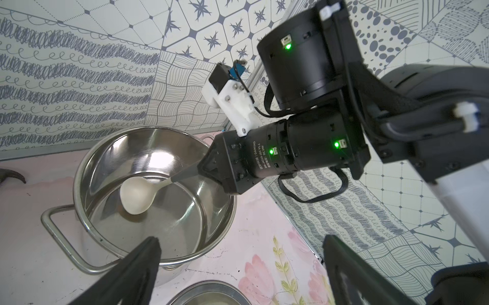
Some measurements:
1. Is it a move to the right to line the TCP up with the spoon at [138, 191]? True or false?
false
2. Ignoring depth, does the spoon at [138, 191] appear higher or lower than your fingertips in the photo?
In the photo, the spoon at [138, 191] appears higher than the fingertips.
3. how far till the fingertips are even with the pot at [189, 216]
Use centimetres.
Roughly 26.7 cm.
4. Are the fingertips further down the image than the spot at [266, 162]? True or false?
True.
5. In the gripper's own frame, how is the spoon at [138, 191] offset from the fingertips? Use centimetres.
You'd move 22.3 cm left, 15.7 cm down and 23.0 cm forward.
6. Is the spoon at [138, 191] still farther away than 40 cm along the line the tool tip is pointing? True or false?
false
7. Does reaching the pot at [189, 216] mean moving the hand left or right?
Left, no doubt.
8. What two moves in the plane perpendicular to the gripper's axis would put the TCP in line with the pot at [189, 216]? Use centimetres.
To center the pot at [189, 216] on the tool axis, the gripper moves 13.8 cm left and 26.9 cm down.
